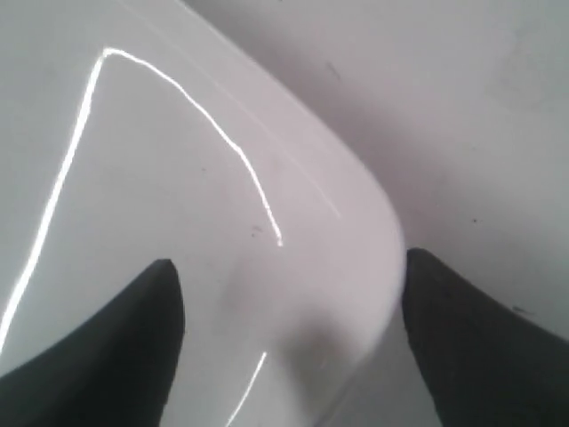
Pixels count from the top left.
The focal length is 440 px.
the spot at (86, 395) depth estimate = 6.9 cm
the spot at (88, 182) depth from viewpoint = 15.0 cm
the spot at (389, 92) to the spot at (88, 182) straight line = 10.6 cm
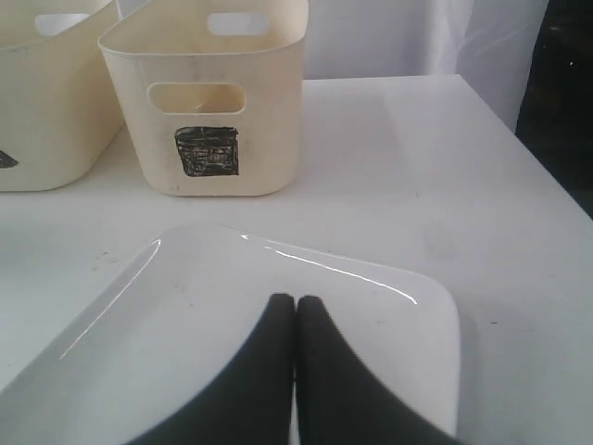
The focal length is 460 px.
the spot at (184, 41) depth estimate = 56.5 cm
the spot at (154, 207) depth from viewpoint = 46.6 cm
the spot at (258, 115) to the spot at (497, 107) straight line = 53.0 cm
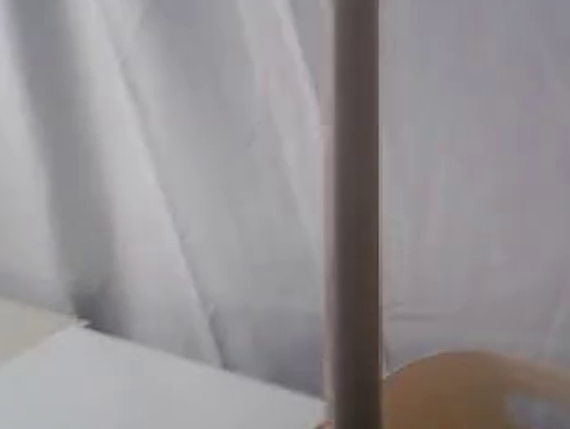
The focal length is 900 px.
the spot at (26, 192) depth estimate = 114.6 cm
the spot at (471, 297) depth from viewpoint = 74.0 cm
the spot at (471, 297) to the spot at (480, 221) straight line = 7.4 cm
